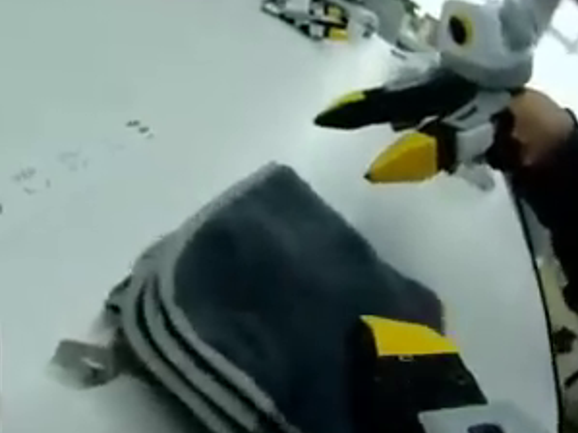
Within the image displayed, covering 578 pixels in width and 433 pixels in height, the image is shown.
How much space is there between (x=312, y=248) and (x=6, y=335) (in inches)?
6.86

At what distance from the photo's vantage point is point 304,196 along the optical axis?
0.28 meters

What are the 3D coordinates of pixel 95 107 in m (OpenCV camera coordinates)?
(-0.173, -0.097, 0.331)

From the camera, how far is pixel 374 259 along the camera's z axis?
27.3 centimetres

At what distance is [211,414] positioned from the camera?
0.17 m

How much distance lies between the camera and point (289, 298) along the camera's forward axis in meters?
0.21

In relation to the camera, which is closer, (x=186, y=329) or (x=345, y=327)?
(x=186, y=329)

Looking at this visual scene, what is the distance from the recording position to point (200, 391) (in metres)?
0.17

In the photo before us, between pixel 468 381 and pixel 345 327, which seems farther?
pixel 345 327

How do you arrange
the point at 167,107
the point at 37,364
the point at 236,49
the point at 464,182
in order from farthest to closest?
the point at 464,182
the point at 236,49
the point at 167,107
the point at 37,364

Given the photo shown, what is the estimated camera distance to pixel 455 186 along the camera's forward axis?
72.3 cm

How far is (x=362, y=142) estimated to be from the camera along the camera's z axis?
2.022 ft

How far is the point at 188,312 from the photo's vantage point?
0.18 m

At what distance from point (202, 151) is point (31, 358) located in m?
0.25

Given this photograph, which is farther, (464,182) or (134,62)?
(464,182)

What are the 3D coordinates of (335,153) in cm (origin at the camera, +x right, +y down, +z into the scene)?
(6.1, -7.9, 52.7)

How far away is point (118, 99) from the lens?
1.172 feet

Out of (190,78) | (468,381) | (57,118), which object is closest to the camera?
(468,381)

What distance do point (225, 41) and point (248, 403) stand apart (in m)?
0.60

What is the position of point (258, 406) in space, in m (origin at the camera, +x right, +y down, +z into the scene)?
(-0.008, 0.084, 0.169)

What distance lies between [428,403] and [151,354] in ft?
0.43

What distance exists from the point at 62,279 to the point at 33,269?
1.8 cm

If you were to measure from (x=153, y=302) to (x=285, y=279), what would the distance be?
0.07m
